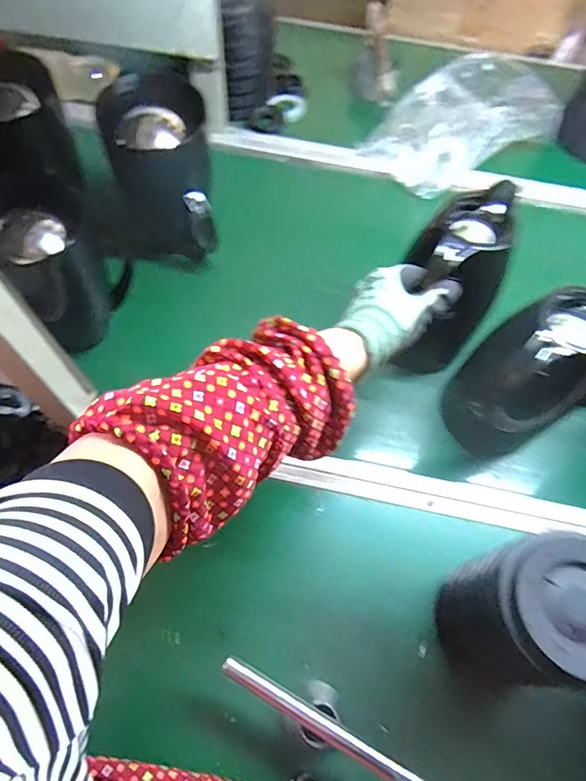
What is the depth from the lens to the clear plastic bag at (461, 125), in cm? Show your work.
Edges: (363, 156), (532, 69)
Actual size across the view ≈ 30.9 cm
Size in pixels = √((532 − 363)² + (156 − 69)²) = 190 px
Focal length ≈ 470 px
Distance from the camera = focal length × actual size / size in pixels = 470 × 30.9 / 190 = 76.4 cm
